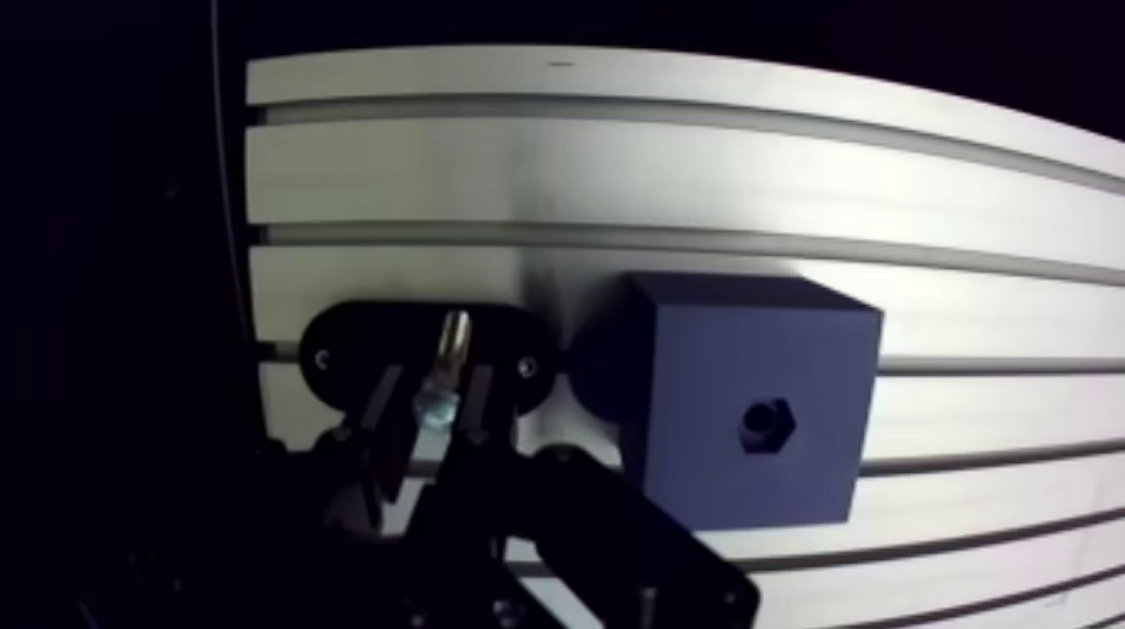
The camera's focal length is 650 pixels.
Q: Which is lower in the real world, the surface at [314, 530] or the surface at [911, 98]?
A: The surface at [911, 98]
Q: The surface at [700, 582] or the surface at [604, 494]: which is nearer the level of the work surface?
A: The surface at [604, 494]
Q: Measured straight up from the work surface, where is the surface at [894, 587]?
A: 0 mm
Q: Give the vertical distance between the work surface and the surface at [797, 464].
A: 70 mm
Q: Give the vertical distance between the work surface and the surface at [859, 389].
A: 70 mm
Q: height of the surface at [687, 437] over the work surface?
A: 70 mm
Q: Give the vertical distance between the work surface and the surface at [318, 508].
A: 152 mm
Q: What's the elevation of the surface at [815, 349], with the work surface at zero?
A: 70 mm
